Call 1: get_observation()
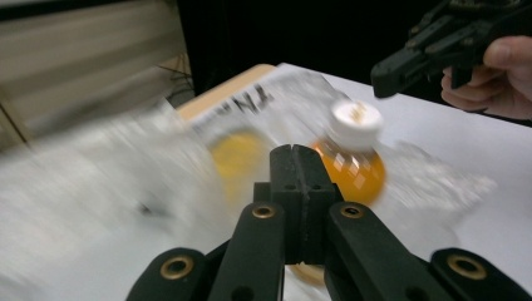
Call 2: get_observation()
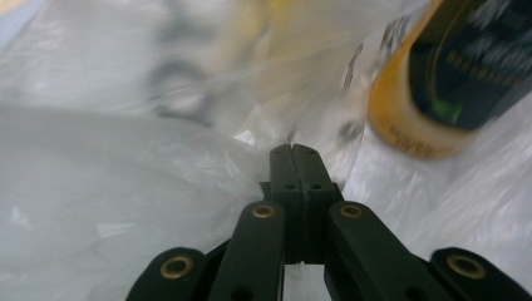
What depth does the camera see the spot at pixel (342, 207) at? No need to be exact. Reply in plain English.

Along the camera's viewing axis, the spot at pixel (342, 207) is 73 millimetres out.

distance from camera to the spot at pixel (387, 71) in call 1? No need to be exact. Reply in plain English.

Measured from the camera, the spot at pixel (387, 71) in call 1 is 208 millimetres away.

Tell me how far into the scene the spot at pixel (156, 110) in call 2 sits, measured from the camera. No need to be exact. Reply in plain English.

From the lens, the spot at pixel (156, 110) in call 2 is about 164 millimetres away.

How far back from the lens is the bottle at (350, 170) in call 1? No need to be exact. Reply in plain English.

The bottle at (350, 170) in call 1 has a depth from the camera of 176 millimetres.

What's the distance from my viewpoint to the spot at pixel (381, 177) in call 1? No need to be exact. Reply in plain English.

The spot at pixel (381, 177) in call 1 appears at a camera distance of 181 millimetres.

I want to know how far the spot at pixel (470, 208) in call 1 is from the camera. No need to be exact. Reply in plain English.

The camera sees the spot at pixel (470, 208) in call 1 at a depth of 326 millimetres.

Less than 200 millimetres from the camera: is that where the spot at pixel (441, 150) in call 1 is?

no

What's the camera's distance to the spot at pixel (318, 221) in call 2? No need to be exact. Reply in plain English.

The spot at pixel (318, 221) in call 2 is at a depth of 78 millimetres.

